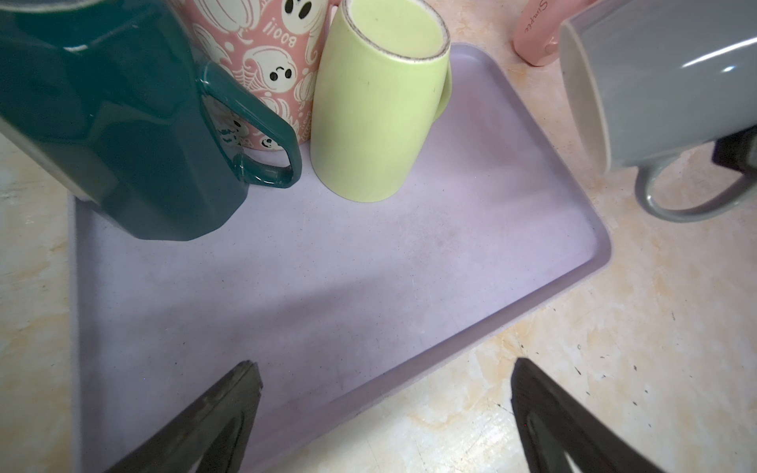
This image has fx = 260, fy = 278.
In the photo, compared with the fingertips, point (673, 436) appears lower.
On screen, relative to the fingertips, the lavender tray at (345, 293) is higher.
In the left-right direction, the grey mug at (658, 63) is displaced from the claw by 11.9 centimeters to the right.
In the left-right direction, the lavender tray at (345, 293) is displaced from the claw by 2.4 centimeters to the left.
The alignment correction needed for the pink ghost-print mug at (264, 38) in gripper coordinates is 5.8 centimeters to the left and 10.7 centimeters up.
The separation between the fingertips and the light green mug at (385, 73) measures 12.2 centimeters.
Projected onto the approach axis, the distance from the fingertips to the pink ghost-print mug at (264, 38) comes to 9.4 centimeters.
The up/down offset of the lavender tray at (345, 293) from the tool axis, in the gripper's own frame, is 2.7 centimeters down.
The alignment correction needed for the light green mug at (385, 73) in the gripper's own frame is 0.1 centimeters to the right and 9.2 centimeters up.
